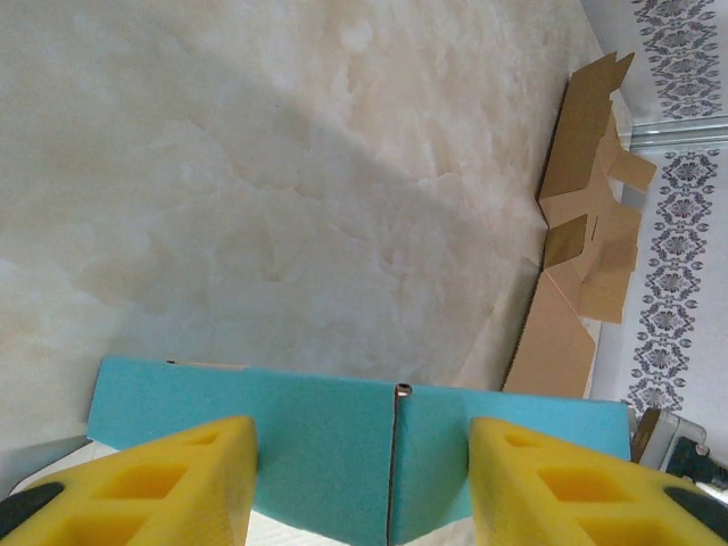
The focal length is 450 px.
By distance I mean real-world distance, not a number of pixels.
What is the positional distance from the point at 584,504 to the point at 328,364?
0.191 m

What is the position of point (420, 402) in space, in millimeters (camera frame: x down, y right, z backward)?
(23, 12, -82)

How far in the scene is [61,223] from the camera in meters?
0.146

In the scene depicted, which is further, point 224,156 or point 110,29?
point 224,156

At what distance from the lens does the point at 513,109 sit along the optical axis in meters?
0.378

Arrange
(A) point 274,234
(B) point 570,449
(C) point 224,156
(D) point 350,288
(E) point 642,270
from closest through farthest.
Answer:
(B) point 570,449 → (C) point 224,156 → (A) point 274,234 → (D) point 350,288 → (E) point 642,270

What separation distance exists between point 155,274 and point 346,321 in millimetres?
112

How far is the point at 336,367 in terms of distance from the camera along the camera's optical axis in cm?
24.9

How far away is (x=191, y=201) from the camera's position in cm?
17.8

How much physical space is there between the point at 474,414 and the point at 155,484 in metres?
0.064

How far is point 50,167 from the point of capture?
14.2 centimetres

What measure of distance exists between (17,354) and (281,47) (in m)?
0.160

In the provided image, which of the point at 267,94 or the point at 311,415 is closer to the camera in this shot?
the point at 311,415

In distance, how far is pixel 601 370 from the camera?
0.726 m

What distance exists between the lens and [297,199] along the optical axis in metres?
0.218

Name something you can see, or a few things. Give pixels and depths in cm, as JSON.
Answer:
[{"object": "teal box", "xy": [331, 427], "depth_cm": 8.5}]

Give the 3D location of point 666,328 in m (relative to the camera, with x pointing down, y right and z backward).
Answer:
(0.079, 0.475, -0.680)

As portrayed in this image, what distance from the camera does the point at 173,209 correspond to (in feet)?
0.567
